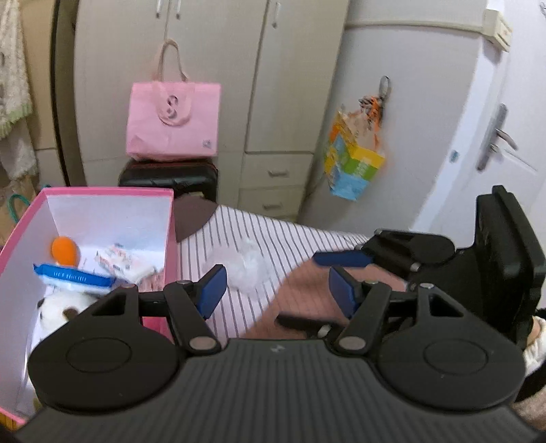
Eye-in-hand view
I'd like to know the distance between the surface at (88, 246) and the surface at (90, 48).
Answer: 755 millimetres.
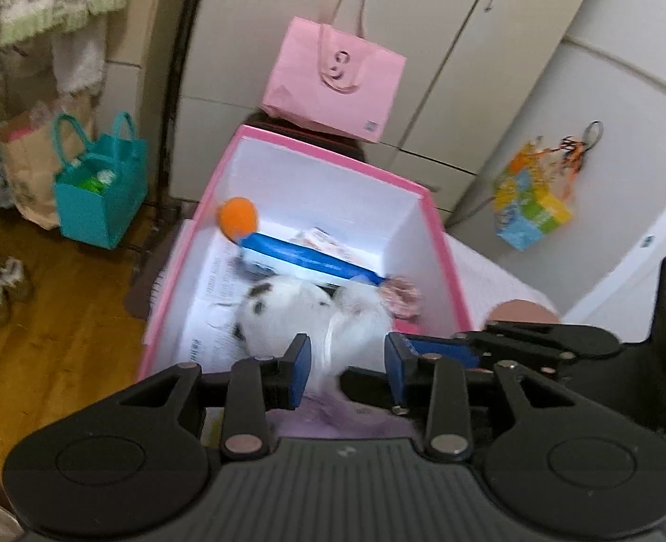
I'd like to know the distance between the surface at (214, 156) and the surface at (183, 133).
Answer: 127 millimetres.
